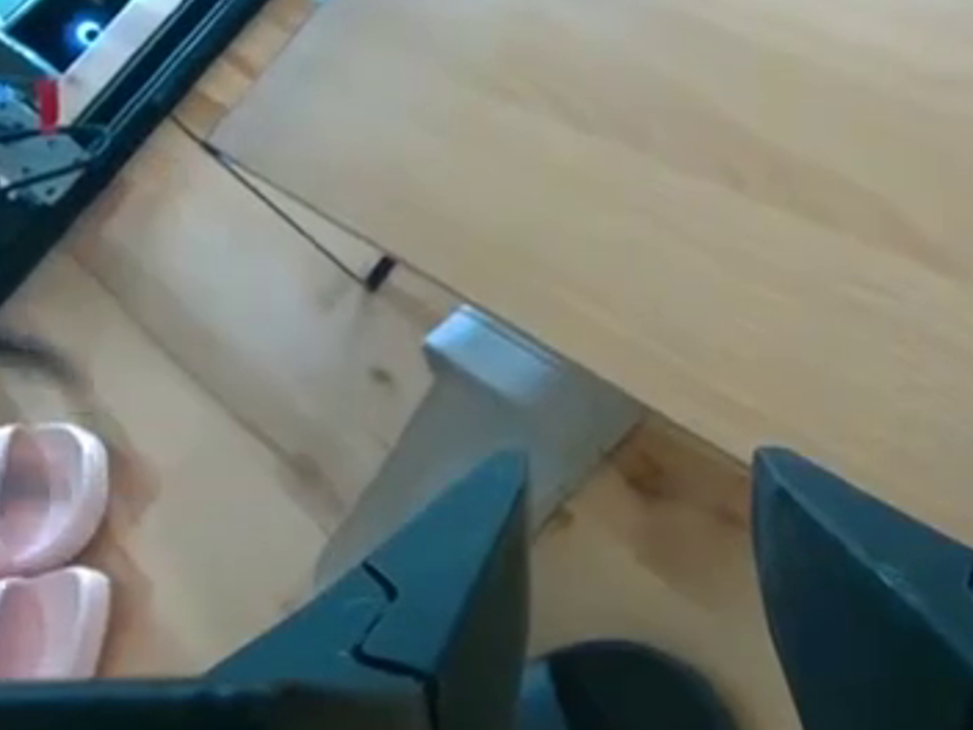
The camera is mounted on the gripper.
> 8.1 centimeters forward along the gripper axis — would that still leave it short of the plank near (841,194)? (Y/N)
Y.
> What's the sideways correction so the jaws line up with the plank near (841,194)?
6.8 centimeters to the right.
